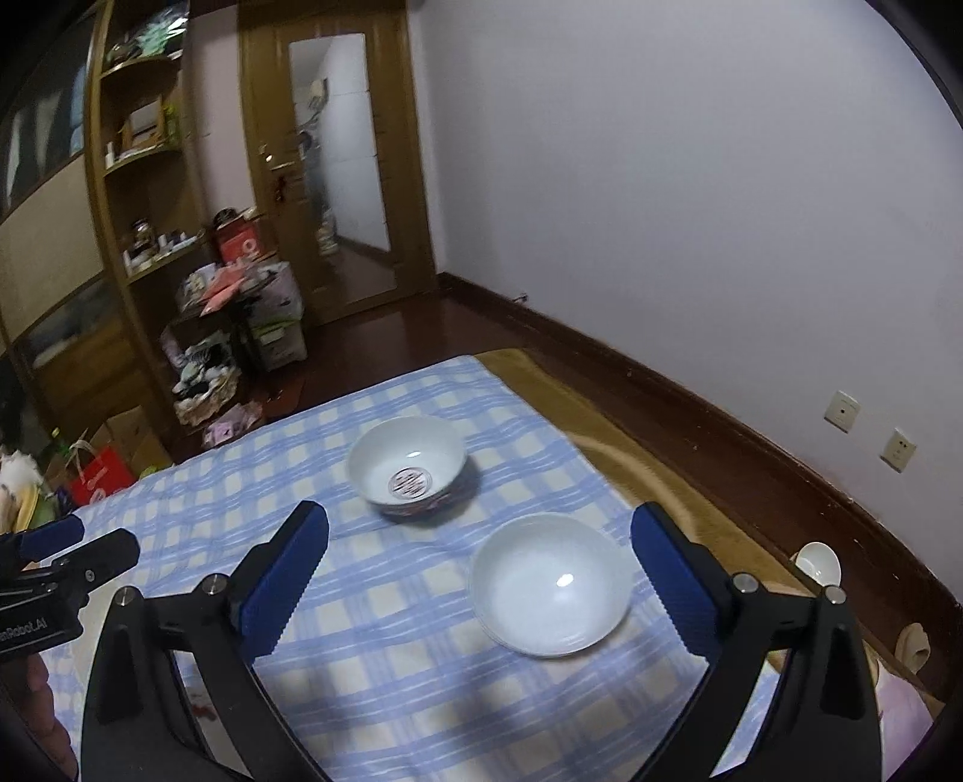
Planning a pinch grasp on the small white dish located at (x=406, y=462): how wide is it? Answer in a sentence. I'd estimate 115 mm.
